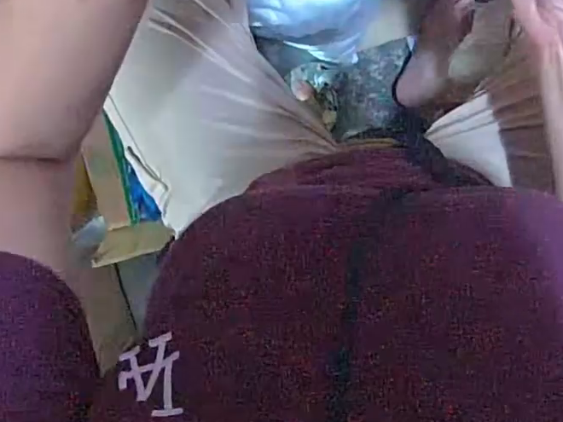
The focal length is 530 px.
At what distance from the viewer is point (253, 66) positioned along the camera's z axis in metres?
0.458

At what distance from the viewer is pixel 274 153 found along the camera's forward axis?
47.2 cm

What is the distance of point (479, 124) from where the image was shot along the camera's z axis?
45.7 cm

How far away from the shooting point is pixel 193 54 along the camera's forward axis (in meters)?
0.436

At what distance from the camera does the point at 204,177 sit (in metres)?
0.466

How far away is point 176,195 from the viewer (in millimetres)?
467

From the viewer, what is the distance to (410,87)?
74.9cm

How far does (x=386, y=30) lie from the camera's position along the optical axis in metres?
0.806
